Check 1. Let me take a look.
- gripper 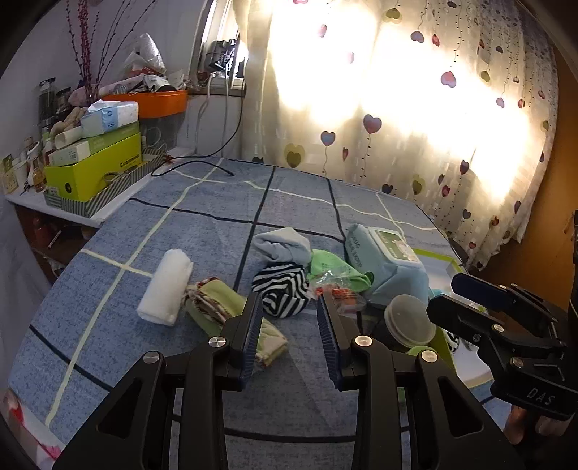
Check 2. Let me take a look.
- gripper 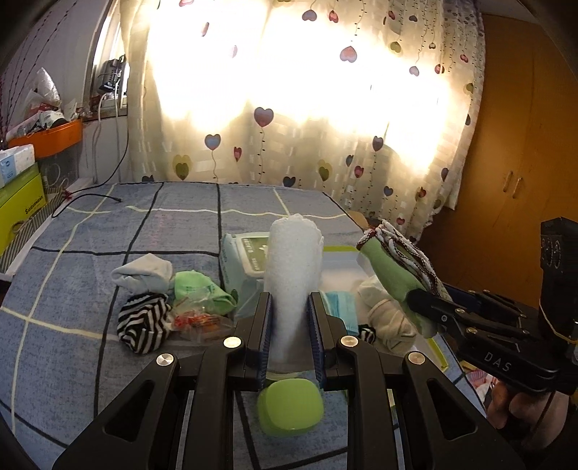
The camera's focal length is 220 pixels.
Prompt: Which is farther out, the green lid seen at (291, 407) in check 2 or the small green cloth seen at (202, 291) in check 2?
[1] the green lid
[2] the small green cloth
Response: [2]

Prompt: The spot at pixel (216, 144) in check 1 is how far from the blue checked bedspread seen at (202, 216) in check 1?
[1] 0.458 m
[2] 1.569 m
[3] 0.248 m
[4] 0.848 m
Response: [1]

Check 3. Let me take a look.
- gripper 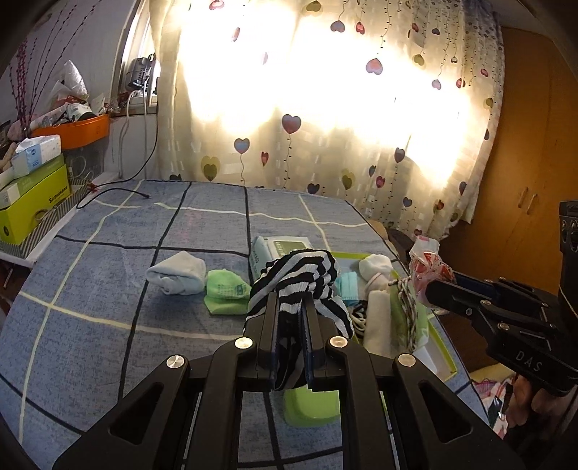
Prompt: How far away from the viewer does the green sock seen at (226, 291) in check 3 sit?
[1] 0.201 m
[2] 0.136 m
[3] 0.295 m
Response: [3]

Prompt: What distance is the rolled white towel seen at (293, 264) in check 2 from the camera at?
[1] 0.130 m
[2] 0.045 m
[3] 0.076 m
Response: [1]

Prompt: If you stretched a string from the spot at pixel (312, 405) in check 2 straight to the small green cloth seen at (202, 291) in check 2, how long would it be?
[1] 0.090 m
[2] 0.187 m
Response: [2]

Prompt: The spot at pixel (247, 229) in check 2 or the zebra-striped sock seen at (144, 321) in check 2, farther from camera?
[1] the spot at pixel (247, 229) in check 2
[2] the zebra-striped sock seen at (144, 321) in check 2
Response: [1]

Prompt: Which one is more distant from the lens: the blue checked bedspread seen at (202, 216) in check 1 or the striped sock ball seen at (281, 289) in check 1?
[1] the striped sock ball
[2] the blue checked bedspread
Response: [2]

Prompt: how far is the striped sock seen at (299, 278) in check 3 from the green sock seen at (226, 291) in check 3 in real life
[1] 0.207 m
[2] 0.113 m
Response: [1]

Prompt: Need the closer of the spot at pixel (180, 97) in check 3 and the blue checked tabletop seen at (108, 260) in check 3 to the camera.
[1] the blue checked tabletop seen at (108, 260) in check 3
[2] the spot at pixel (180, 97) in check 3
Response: [1]

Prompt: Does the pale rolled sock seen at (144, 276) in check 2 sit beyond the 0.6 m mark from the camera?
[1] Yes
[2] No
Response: [2]

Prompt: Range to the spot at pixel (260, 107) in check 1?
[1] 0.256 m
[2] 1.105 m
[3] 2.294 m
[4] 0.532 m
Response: [4]

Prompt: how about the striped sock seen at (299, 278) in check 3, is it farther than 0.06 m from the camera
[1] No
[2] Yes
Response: [2]

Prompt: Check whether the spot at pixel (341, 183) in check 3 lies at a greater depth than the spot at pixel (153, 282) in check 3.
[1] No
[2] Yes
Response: [2]

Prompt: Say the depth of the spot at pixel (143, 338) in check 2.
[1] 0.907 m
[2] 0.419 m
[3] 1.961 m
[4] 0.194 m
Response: [4]

